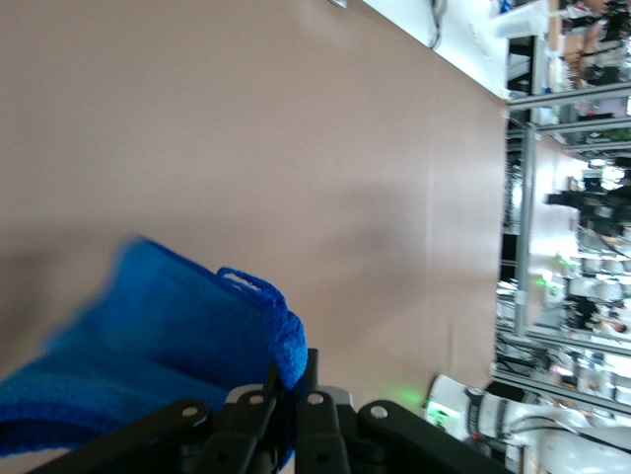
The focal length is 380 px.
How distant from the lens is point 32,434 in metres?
0.16

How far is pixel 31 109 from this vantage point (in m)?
0.35

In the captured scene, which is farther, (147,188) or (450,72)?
(450,72)

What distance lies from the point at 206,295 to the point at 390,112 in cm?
72.6

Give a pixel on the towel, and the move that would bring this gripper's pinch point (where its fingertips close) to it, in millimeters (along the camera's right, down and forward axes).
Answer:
(149, 336), offset (-96, -2, 75)

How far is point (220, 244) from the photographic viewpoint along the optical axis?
20.49 inches

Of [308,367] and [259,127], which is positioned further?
[259,127]

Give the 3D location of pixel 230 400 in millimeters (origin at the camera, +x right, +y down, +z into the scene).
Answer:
(-28, 51, 123)

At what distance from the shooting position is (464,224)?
1284 mm

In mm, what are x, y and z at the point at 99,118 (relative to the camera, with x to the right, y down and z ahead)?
(-227, -126, 391)

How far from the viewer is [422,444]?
0.316ft

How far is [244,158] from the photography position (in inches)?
21.30

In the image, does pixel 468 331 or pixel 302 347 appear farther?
pixel 468 331

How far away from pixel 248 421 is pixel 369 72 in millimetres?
785

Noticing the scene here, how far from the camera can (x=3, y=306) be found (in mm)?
341

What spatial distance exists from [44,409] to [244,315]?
9.9 cm

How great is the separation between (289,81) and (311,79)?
55 mm

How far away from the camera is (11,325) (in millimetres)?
346
